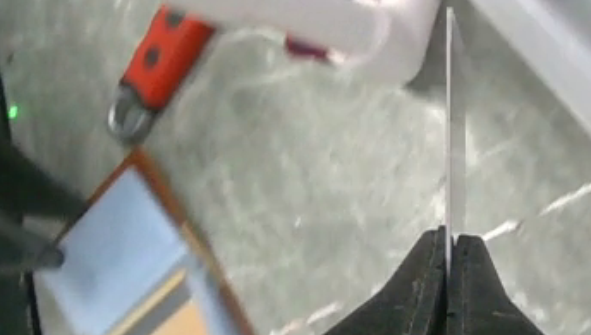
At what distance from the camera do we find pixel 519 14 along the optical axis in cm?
29.4

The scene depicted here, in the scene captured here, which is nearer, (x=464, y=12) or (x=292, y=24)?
(x=292, y=24)

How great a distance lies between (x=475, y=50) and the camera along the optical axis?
35.1cm

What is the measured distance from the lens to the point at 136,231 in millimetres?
450

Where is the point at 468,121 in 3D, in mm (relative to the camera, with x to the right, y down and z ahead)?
(81, -22, 347)

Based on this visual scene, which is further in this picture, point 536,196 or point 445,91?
point 445,91

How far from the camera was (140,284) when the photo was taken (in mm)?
448

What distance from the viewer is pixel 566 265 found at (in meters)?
0.308

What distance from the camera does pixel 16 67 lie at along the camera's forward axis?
1.890ft

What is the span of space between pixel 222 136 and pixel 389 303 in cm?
34.7

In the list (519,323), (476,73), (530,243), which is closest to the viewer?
(519,323)

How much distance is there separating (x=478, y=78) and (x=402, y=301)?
261mm

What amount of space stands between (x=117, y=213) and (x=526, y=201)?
0.788 ft

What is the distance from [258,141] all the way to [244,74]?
0.136 feet

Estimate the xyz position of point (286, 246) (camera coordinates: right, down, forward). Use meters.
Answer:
(-0.003, 0.041, 0.405)

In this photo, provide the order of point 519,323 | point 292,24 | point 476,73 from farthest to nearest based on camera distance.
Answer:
point 476,73, point 292,24, point 519,323

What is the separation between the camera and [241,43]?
44.7 centimetres

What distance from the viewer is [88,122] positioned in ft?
1.703

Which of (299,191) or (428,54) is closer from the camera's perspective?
(428,54)

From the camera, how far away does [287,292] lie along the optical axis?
40.0cm

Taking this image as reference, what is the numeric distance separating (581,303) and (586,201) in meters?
0.044

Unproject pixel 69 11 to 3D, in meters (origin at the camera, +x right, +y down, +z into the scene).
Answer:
(-0.146, -0.105, 0.549)

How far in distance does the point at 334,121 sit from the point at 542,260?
0.446 feet
